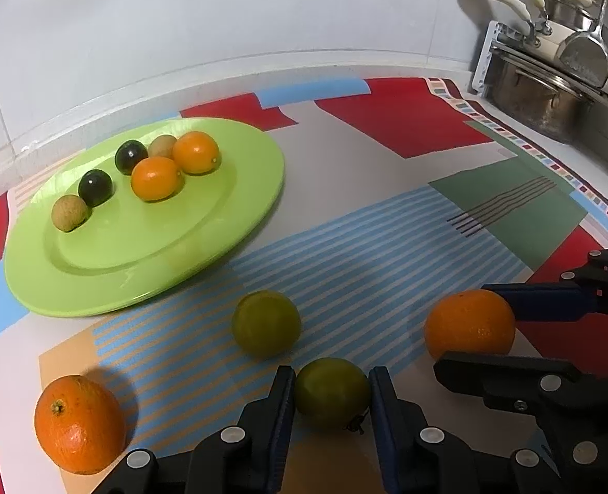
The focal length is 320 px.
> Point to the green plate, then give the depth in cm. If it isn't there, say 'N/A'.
(211, 233), 17 centimetres
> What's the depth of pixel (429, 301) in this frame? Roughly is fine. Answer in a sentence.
Its depth is about 16 centimetres.
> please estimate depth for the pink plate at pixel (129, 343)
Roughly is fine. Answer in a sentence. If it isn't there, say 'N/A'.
N/A
